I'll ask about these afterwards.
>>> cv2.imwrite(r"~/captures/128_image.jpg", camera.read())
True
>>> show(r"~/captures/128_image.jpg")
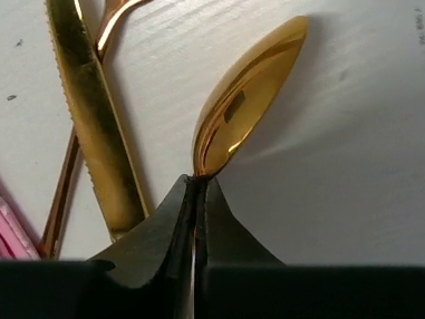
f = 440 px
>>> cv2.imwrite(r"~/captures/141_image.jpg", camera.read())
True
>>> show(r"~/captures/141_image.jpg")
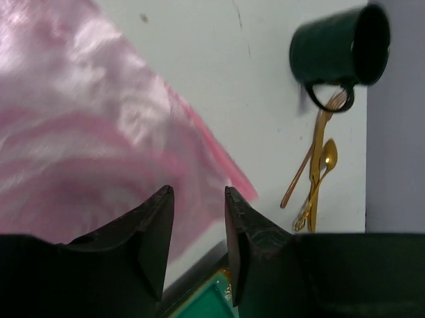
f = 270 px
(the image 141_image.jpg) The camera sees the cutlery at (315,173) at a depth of 434 mm.
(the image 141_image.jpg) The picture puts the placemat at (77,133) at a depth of 219 mm.
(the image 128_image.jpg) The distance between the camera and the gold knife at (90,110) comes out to 148 mm.
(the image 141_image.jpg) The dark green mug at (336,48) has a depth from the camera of 303 mm.
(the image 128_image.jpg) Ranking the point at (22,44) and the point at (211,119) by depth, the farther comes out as the point at (22,44).
